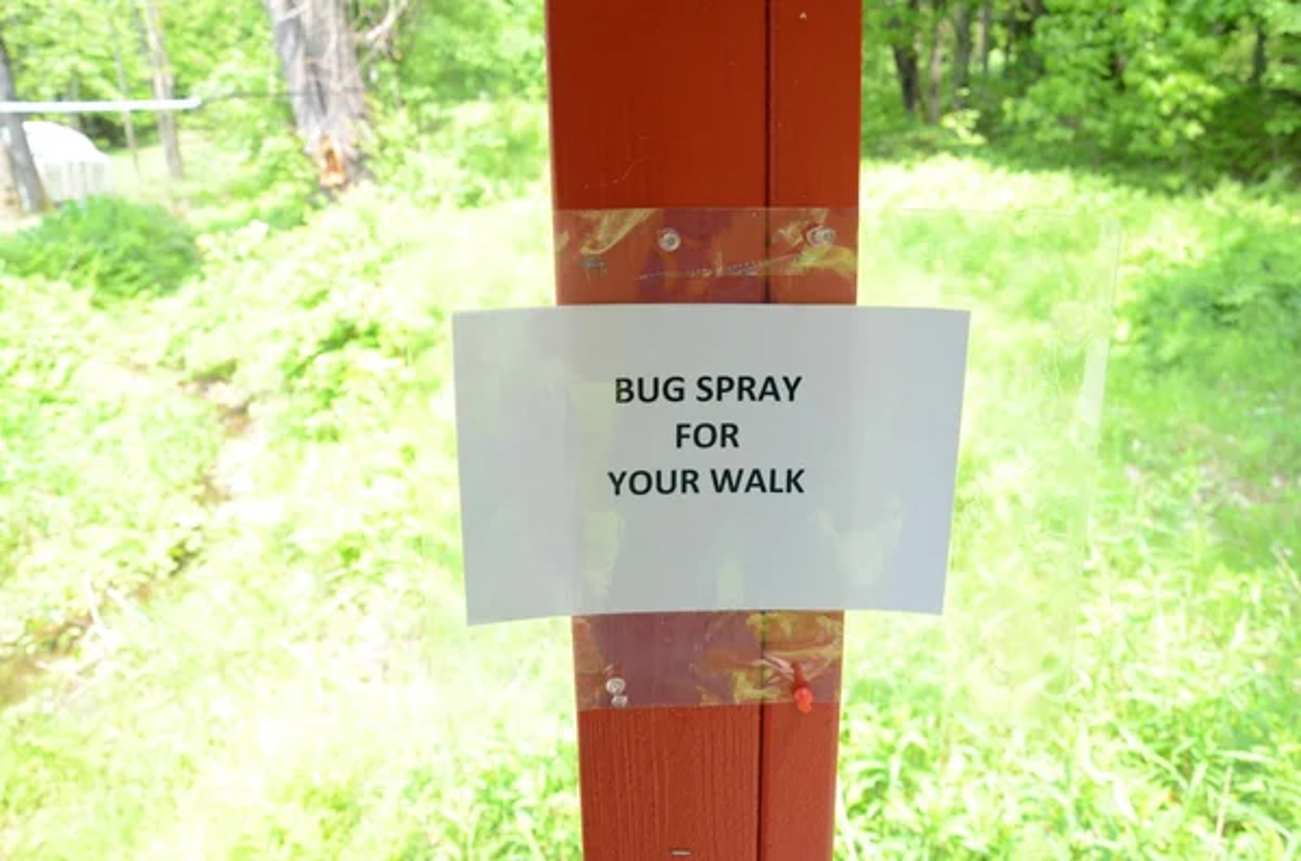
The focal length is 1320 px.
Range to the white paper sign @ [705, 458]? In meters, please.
It's roughly 0.568 meters from the lens.
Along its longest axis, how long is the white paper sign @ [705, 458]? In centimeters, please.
Approximately 21.3 centimeters.
